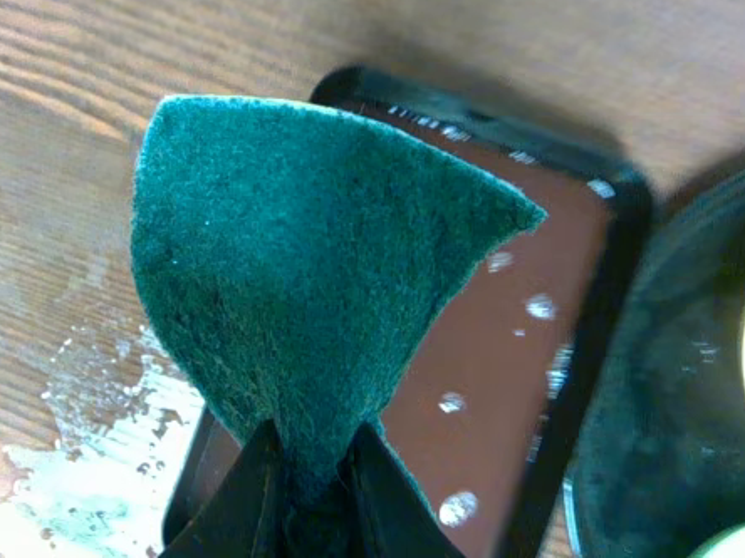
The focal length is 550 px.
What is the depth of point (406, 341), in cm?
8.8
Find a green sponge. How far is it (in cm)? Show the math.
Location: (316, 228)
Opposite edges: (184, 370), (382, 122)
Size in pixels = √((382 − 184)² + (370 − 122)²) = 317 px
Real size ≈ 5.4 cm
Depth = focal length × real size ÷ size in pixels = 550 × 5.4 ÷ 317 = 9.4 cm
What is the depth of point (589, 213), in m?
0.306
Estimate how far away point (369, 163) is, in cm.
9.0
